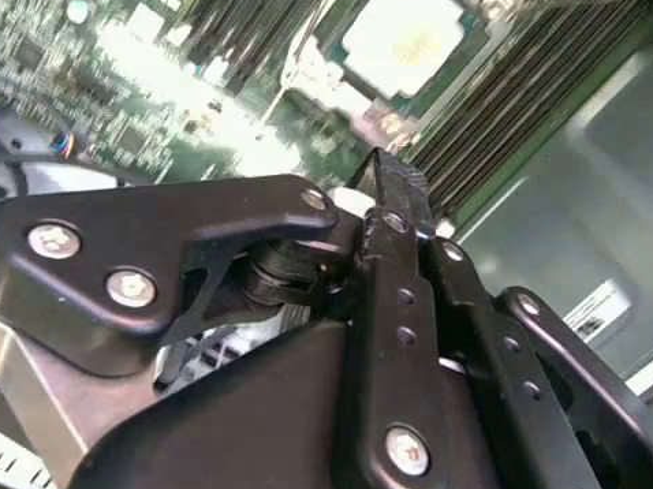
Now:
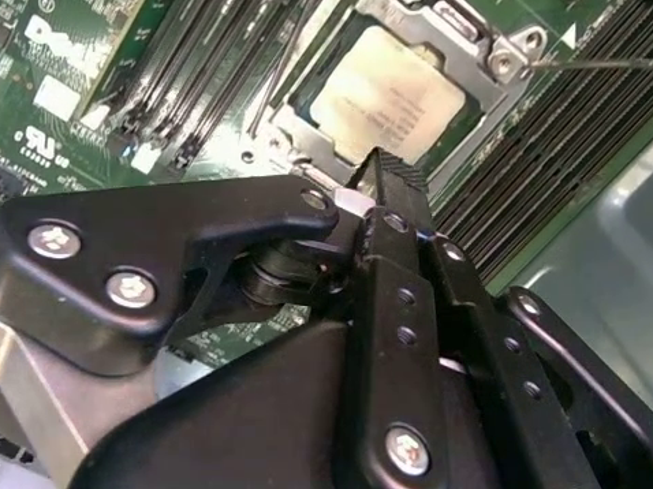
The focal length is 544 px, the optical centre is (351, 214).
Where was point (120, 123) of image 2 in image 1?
[195, 44]
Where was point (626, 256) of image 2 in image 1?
[582, 160]
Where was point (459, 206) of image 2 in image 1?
[456, 124]
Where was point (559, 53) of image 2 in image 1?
[537, 2]
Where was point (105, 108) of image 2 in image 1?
[188, 29]
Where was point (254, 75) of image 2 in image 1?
[301, 10]
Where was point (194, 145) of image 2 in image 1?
[252, 64]
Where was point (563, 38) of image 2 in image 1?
out of view
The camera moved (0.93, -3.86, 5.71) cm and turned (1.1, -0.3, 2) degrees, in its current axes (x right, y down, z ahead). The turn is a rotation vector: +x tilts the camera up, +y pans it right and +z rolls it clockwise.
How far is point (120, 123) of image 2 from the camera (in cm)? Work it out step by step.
In image 1: (195, 44)
Lens distortion: small
Corrected for the turn = (195, 44) rotated by (-1.1, 0.3, -2) degrees = (193, 61)
Shift in x = 193 - 120 = 73 px
Pixels from centre = 193 - 351 = -158 px
Depth = (focal length * move right - pixels from centre * move ahead) / shift = (544 * 0.93 - (-158) * 5.71) / 73 = (505.92 - (-902.18)) / 73 = 1408.1 / 73 = 19.3 cm
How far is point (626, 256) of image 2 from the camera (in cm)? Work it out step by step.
In image 1: (582, 160)
Lens distortion: small
Corrected for the turn = (582, 160) rotated by (-1.1, 0.3, -2) degrees = (583, 162)
Shift in y = 162 - 256 = -94 px
Pixels from centre = 162 - 214 = -52 px
Depth = (focal length * move down - pixels from centre * move ahead) / shift = (544 * (-3.86) - (-52) * 5.71) / (-94) = (-2099.84 - (-296.92)) / (-94) = -1802.92 / (-94) = 19.2 cm
